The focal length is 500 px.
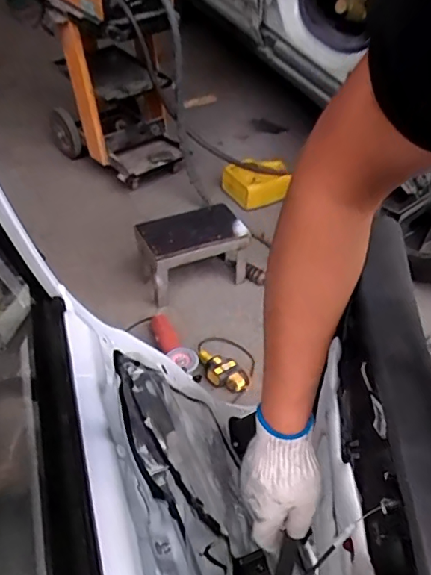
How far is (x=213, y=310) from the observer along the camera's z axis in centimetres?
164.3

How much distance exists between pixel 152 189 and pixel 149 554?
174.1 centimetres

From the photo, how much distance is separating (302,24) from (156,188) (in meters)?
0.986

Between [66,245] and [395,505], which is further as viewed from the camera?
[66,245]

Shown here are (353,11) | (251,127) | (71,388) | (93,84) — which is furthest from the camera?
(251,127)

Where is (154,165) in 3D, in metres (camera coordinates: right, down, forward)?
(-0.249, -0.479, 2.185)

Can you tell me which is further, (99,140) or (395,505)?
(99,140)

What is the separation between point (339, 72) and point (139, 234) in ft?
4.593

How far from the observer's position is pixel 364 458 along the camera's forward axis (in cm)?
49.6

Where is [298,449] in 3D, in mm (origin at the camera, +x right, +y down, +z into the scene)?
(76, 151, 442)

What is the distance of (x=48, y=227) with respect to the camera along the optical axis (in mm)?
1731

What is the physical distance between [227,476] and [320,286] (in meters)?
0.562

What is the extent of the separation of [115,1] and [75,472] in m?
1.714

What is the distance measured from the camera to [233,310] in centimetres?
165.0

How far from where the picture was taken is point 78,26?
1.843m

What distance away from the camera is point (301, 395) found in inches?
16.81

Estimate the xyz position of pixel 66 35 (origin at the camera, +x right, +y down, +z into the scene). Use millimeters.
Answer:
(-505, -835, 1900)

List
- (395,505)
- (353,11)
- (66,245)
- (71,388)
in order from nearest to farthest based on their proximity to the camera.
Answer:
(395,505)
(71,388)
(66,245)
(353,11)

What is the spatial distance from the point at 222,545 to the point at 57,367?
0.294m

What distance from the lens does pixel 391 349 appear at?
0.397 meters

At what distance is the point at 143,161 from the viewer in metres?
2.152

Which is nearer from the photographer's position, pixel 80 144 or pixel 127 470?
pixel 127 470

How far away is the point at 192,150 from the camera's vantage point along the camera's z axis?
2.093 meters
